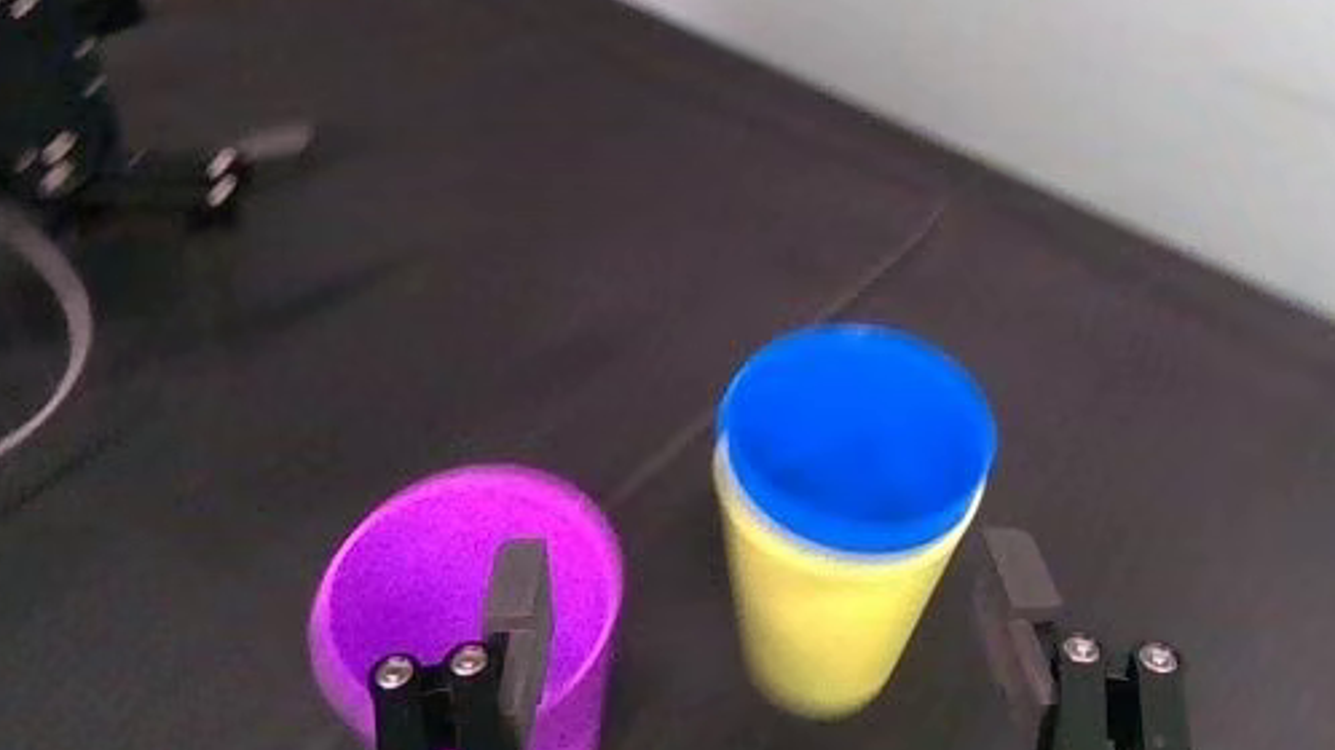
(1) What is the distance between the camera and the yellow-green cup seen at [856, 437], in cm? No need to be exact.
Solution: About 29 cm.
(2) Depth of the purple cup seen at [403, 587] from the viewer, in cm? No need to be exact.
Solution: Approximately 25 cm.
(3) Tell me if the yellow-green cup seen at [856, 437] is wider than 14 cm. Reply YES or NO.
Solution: NO
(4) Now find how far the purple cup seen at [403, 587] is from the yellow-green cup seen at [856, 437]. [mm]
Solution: Approximately 123 mm.
